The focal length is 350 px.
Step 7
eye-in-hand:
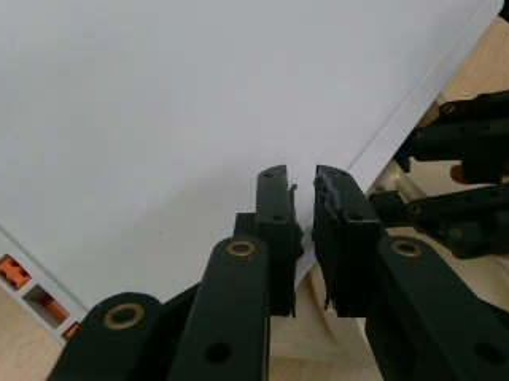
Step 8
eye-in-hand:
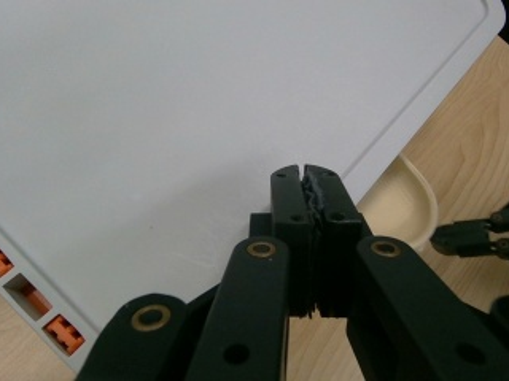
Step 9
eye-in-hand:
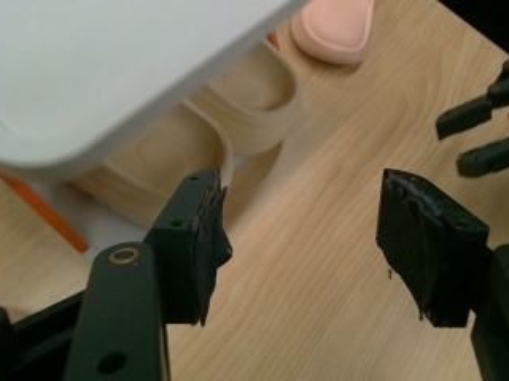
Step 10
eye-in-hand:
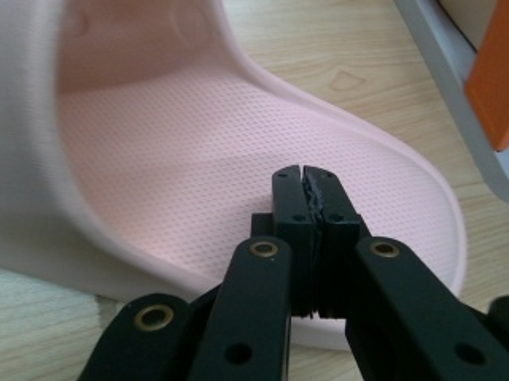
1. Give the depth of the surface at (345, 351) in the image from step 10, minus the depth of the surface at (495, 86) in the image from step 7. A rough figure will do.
-10 in
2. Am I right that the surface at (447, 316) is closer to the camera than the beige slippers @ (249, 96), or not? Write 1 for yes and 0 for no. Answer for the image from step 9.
1
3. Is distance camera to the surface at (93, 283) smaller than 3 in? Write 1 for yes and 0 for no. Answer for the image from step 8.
0
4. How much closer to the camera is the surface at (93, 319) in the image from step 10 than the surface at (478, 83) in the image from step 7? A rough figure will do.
11 in
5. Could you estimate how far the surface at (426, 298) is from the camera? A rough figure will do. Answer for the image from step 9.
3 in
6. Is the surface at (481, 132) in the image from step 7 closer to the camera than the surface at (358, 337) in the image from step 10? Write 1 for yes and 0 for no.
0
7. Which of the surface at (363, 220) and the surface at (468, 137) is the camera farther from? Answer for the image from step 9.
the surface at (468, 137)
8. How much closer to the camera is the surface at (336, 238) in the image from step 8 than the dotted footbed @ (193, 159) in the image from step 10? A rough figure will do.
2 in
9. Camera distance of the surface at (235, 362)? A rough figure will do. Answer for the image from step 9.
10 in
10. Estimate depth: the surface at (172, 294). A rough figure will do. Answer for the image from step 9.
3 in
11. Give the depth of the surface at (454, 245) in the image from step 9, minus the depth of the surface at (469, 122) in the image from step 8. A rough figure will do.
-12 in
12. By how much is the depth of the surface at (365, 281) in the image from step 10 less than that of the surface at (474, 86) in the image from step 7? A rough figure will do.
12 in
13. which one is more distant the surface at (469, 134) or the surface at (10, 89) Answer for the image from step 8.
the surface at (469, 134)
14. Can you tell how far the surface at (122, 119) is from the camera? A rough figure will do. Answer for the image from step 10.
5 in
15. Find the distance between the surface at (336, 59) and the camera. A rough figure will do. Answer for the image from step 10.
7 in
